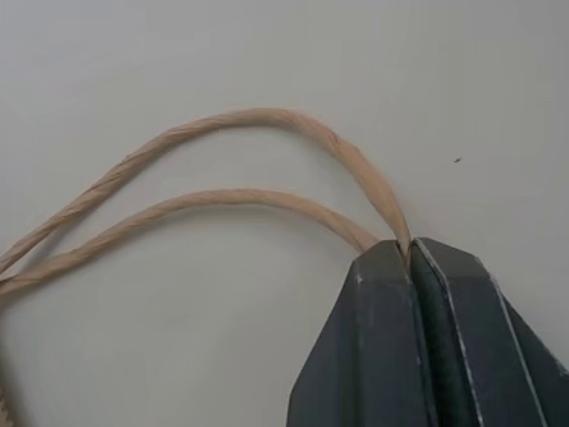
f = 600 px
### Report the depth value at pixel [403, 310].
7.1cm.

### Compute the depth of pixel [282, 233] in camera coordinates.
12.6cm.

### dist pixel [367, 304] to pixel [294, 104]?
7.3cm.

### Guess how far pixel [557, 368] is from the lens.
6.3cm.

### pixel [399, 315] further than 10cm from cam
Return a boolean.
False

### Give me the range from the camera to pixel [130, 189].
14.0cm.

